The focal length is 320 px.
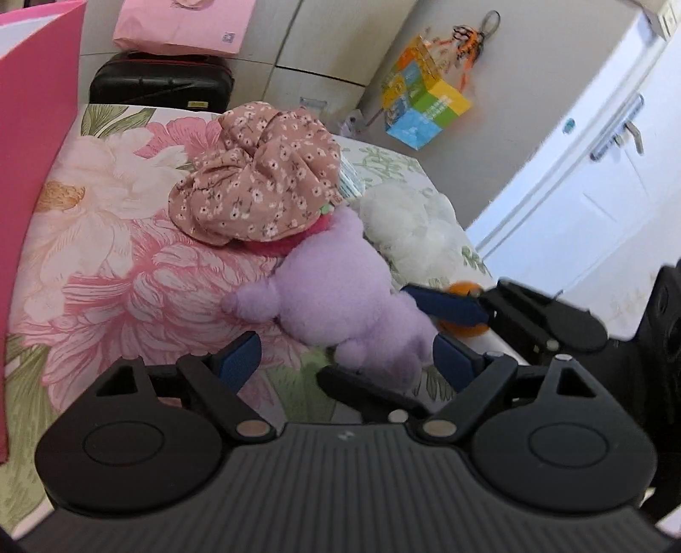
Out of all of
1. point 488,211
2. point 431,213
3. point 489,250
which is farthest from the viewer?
point 489,250

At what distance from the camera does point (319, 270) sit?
16.5 cm

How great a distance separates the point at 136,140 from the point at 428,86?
23.92 inches

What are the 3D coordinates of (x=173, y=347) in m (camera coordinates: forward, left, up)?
(0.137, 0.084, -0.042)

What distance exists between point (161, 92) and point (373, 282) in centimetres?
67.3

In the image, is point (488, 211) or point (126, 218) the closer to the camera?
point (126, 218)

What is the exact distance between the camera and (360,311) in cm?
16.2

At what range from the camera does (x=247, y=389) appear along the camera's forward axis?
14.2cm

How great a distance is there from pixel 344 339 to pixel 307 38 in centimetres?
93.1

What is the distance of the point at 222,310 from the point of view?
0.162 metres

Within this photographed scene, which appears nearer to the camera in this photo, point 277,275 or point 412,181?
point 277,275

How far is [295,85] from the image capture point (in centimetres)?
89.8

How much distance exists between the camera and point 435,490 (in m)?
0.042

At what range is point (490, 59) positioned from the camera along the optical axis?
58.1 centimetres

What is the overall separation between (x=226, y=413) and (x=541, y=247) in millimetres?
986

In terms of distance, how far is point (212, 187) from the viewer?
15.1 cm

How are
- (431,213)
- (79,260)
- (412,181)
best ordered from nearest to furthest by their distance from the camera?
(79,260), (431,213), (412,181)

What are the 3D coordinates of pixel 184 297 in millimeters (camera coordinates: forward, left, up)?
(156, 86, -19)

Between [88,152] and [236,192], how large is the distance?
0.519 ft

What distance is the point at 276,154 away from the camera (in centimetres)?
15.3

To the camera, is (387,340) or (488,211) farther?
(488,211)

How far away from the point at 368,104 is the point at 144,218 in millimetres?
1008

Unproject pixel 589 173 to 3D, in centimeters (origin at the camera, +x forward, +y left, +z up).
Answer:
(58.8, -60.3, 21.8)
